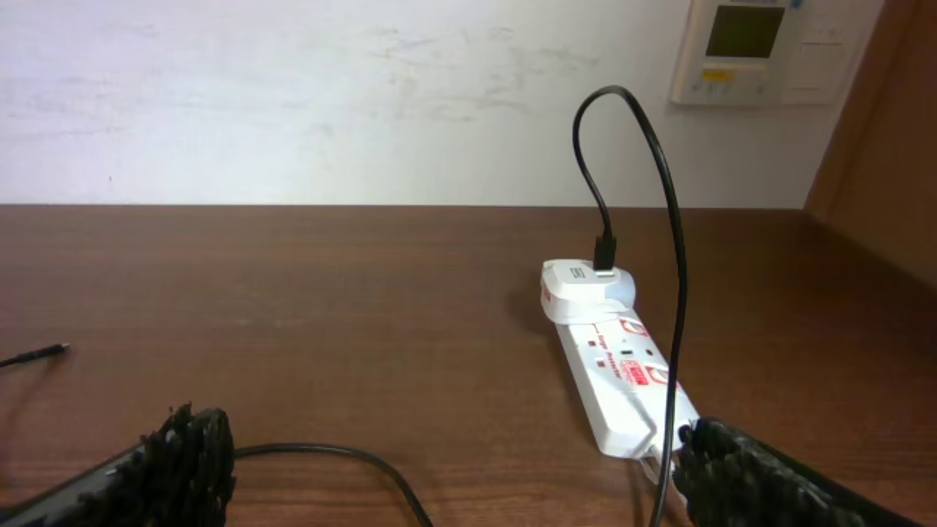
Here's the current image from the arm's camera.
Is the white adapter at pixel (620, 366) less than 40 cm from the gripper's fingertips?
yes
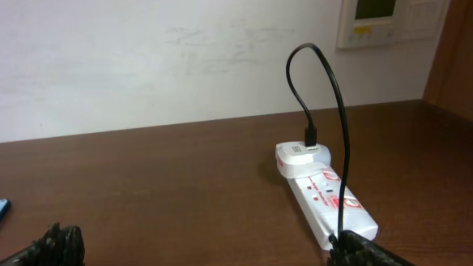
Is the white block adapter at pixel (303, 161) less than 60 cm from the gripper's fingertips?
yes
